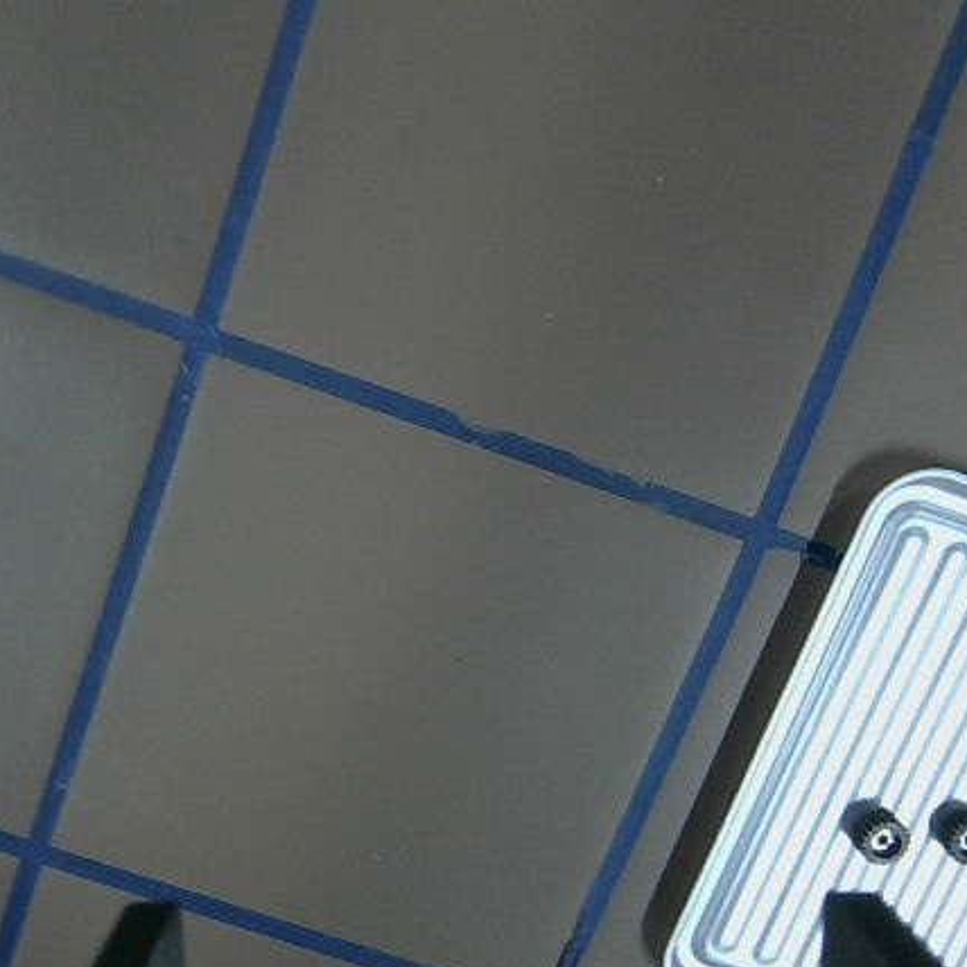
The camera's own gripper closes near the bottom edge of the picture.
Prompt: If the hand keeps moving straight where it points, how far until the fingertips are level with the ribbed metal tray @ (963,672) (m)?
Response: 0.280 m.

Prompt: Should the end effector go left or right so it's aligned with the ribbed metal tray @ (963,672)?
Response: Right.

